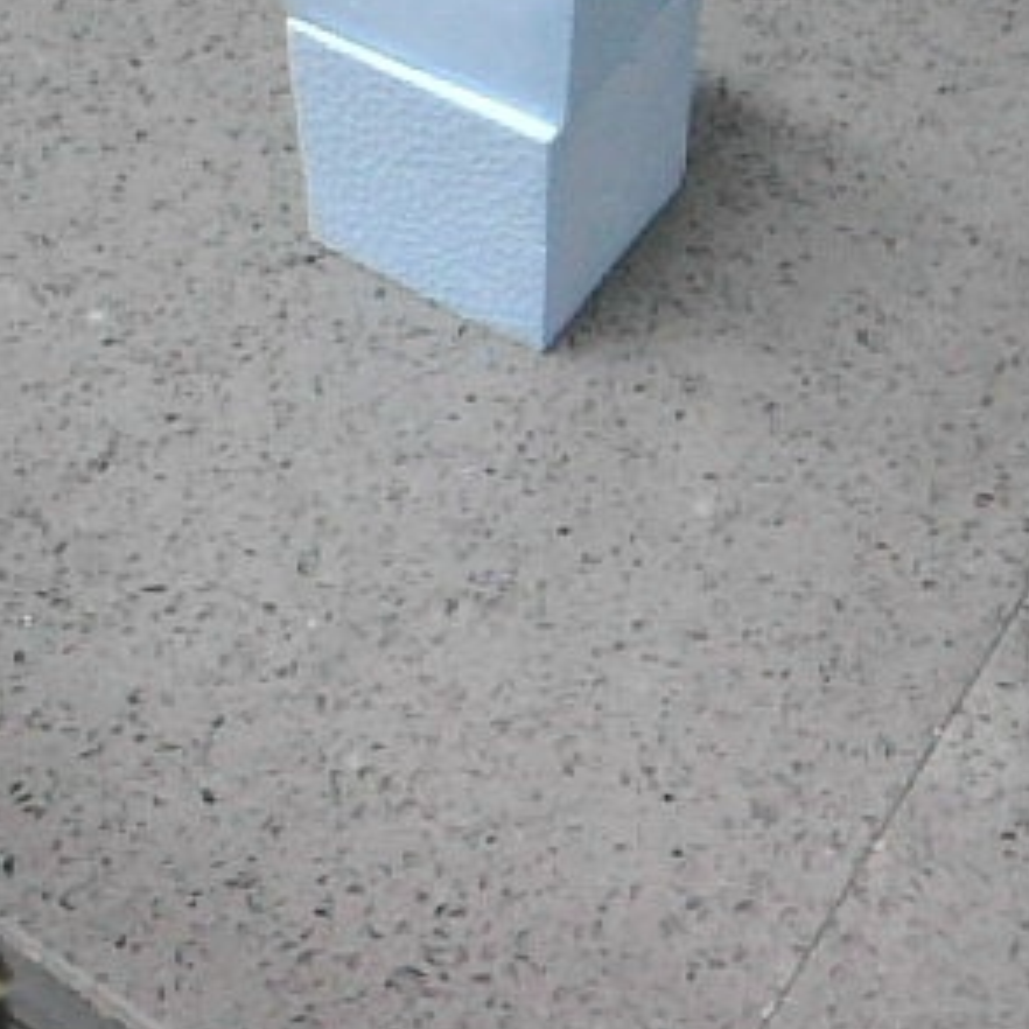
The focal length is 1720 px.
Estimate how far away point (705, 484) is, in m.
0.344
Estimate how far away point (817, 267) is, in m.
0.376
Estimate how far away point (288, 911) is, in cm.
29.3
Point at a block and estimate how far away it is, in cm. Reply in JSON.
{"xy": [481, 204], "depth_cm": 33.4}
